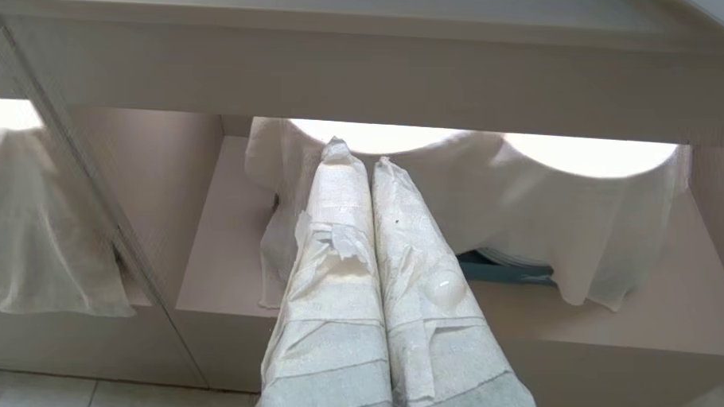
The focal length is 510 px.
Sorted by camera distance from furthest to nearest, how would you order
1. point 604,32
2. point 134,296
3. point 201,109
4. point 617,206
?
point 134,296 → point 617,206 → point 201,109 → point 604,32

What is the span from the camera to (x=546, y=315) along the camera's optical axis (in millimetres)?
762

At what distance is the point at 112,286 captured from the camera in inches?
28.28

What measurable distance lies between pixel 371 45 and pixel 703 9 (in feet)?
0.622

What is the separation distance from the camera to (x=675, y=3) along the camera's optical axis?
34.7 cm

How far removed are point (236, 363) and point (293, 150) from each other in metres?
0.453

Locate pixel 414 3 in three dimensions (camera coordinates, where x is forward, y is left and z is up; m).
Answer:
(0.335, -0.032, 0.128)

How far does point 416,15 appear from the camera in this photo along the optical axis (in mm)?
328

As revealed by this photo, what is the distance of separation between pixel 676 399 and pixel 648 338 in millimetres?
246

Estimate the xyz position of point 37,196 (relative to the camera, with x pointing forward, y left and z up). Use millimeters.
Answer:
(648, 428, 9)

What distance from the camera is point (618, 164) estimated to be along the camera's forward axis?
1.960 feet

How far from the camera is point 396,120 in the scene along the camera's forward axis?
0.401 meters

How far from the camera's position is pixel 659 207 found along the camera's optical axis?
0.656 meters

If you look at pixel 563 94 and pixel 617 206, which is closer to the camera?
pixel 563 94

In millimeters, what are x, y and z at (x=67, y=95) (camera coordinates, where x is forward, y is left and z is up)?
(406, 242, 88)

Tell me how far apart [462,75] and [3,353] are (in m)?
1.015

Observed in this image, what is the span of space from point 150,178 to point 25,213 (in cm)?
21.1

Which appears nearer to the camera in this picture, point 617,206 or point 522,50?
point 522,50

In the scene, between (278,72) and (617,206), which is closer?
(278,72)

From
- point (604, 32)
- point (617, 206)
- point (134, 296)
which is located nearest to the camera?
point (604, 32)

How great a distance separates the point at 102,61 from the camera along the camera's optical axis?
36.9cm

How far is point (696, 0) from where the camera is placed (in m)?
0.303

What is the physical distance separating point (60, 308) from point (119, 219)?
0.282 meters
